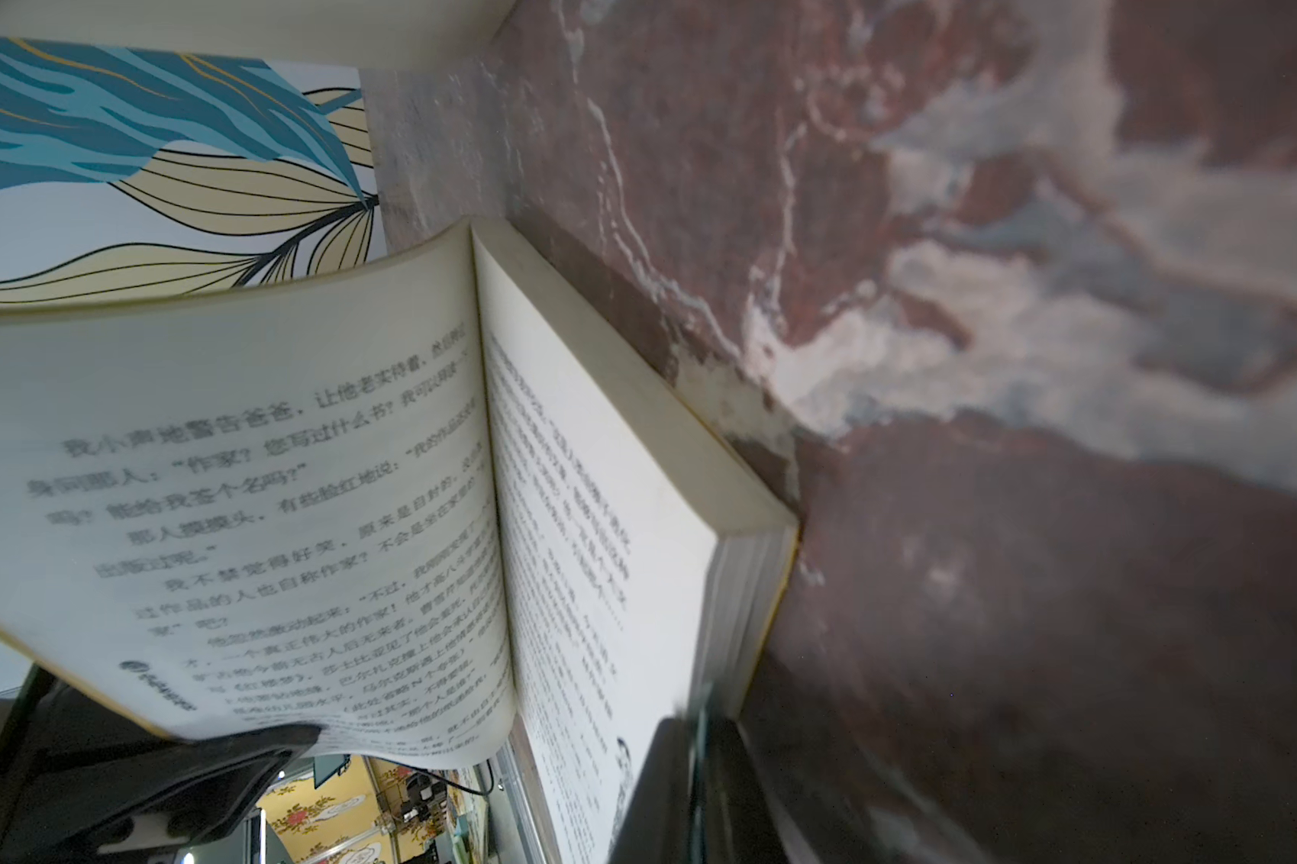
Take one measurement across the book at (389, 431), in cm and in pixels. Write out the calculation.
Physical span ≈ 17.0 cm
Edges: (265, 726), (479, 219)
Span in pixels = √((479 − 265)² + (726 − 219)²) = 550 px
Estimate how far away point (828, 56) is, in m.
0.056
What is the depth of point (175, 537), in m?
0.116
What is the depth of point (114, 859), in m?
0.189
